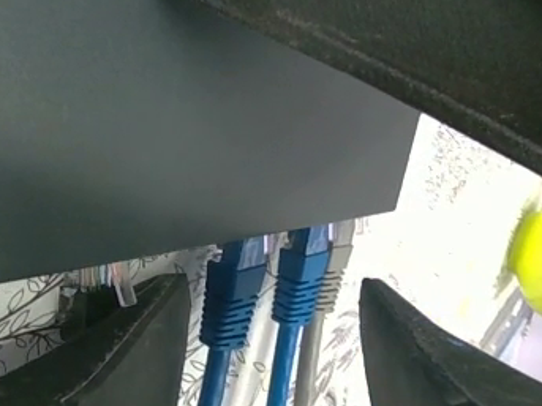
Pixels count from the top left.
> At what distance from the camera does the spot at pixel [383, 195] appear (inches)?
The spot at pixel [383, 195] sits about 7.0 in away.
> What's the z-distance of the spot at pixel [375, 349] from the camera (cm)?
Roughly 12.0 cm.
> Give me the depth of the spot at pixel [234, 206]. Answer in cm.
It's about 11.7 cm away.
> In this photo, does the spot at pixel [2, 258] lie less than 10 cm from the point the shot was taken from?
Yes
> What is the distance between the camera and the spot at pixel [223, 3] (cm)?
The spot at pixel [223, 3] sits about 8.6 cm away.
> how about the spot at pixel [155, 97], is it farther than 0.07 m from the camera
Yes
